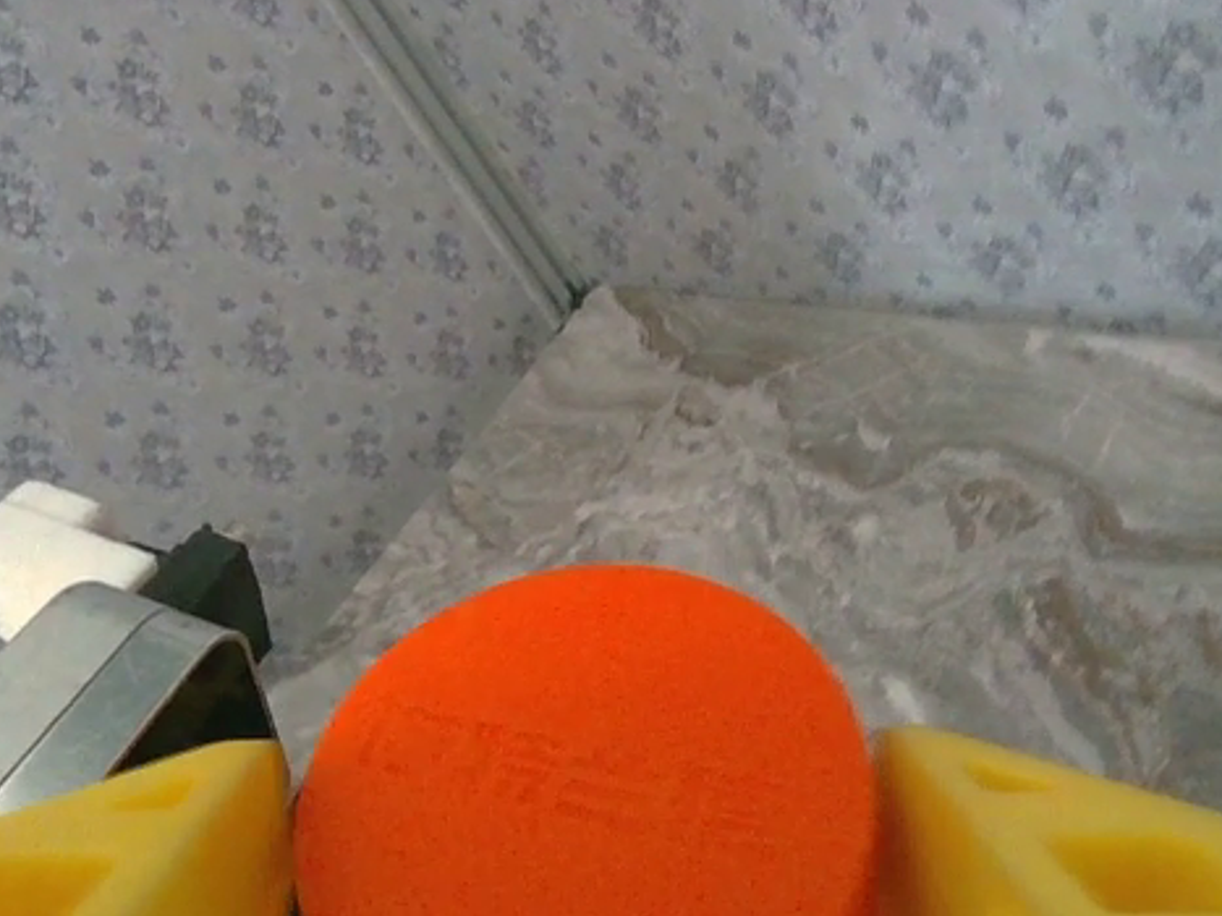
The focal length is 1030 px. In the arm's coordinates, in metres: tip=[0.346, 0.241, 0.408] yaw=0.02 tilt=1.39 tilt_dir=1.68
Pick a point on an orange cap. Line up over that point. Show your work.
Orange cap: pixel (584, 804)
Where the gripper would land: (580, 785)
Gap right in the image ≈ 0.003 m
Gap up in the image ≈ -0.005 m
Image right, in the arm's axes = (cos(yaw), sin(yaw)) = (cos(0.02), sin(0.02)) = (1.000, 0.020)
Image up, in the arm's axes = (-sin(yaw), cos(yaw)) = (-0.020, 1.000)
Move = gap right × image right + gap up × image up = 0.003 × (1.000, 0.020) + (-0.005) × (-0.020, 1.000) = (0.003, -0.005) m
Goal = tip + move = (0.346, 0.241) + (0.003, -0.005) = (0.349, 0.236) m
Length of the move = √(0.003² + (-0.005)²) = 0.006 m
Lined up before moving (within 0.02 m)? 0.006 < 0.02, so yes
